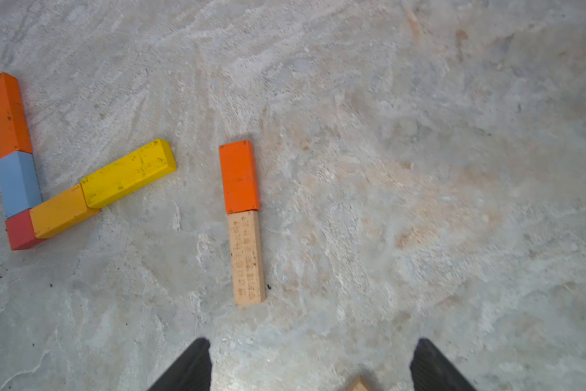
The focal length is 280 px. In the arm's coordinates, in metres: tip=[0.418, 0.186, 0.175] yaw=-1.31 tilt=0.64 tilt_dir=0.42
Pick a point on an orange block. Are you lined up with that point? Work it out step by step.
Orange block: pixel (1, 90)
Spot straight below the gripper: (336, 286)
Error right in the image ≈ -0.357 m
Error up in the image ≈ 0.183 m
Image right, in the arm's axes = (cos(yaw), sin(yaw)) = (cos(-1.31), sin(-1.31)) = (0.258, -0.966)
Image up, in the arm's axes = (-sin(yaw), cos(yaw)) = (0.966, 0.258)
Move = error right × image right + error up × image up = -0.357 × (0.258, -0.966) + 0.183 × (0.966, 0.258) = (0.085, 0.392) m
New position = tip + move = (0.418, 0.186) + (0.085, 0.392) = (0.503, 0.578) m
Length of the move = √(0.085² + 0.392²) = 0.401 m
Lined up (within 0.02 m)? 0.401 ≥ 0.02, so no
